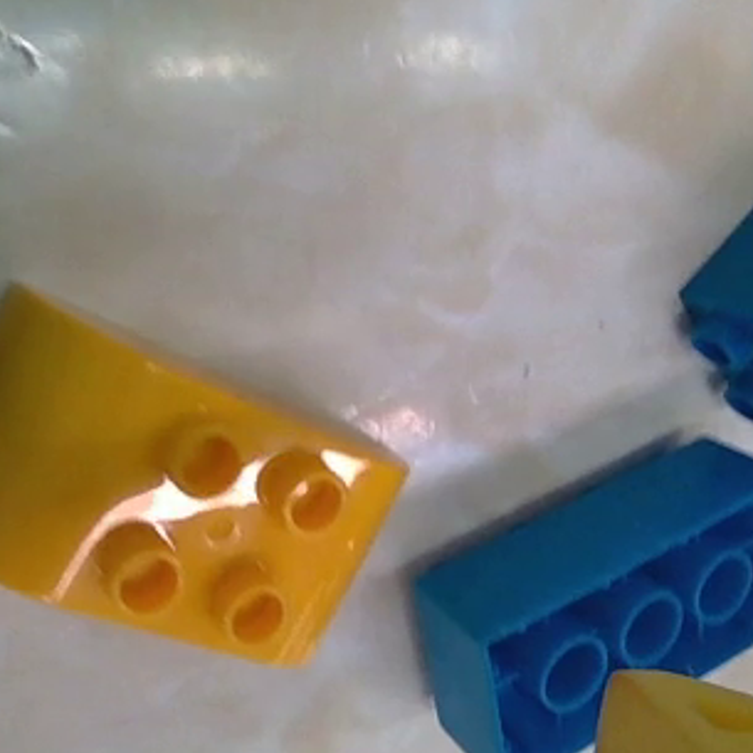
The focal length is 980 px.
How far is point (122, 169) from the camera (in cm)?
12.2
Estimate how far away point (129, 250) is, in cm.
12.6
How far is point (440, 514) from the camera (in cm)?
16.0
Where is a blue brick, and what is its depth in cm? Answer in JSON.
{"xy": [655, 569], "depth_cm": 15.9}
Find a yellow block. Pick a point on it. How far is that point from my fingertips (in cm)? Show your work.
Where the fingertips would meet: pixel (288, 715), depth: about 9.4 cm
Yellow block: pixel (151, 499), depth: about 11.6 cm
Forward = object depth - fingertip depth = 11.6 - 9.4 = 2.2 cm
Right of the fingertips: about -1.6 cm
Down from the fingertips: about -1.8 cm
Total distance = sqrt(forward^2 + right^2 + down^2) = sqrt(2.2^2 + (-1.6)^2 + (-1.8)^2) = 3.3 cm
